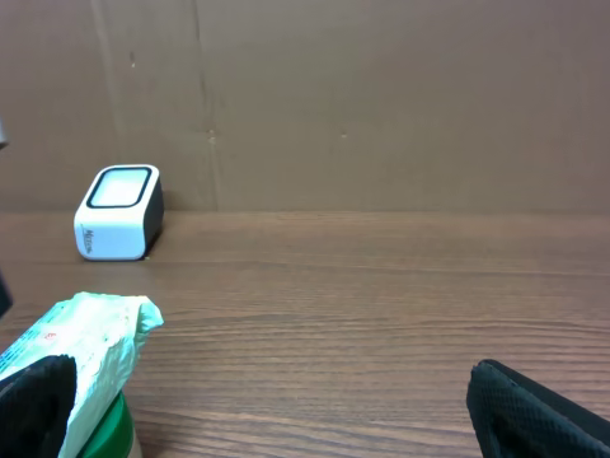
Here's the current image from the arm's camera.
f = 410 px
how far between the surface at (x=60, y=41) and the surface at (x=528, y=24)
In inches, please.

Around 24.1 inches.

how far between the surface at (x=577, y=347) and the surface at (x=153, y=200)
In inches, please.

Around 18.8 inches.

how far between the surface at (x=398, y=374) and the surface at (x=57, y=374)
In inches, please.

Around 11.6 inches.

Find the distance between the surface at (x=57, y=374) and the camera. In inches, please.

Around 3.3 inches.

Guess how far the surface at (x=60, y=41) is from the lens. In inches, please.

Around 21.5 inches.

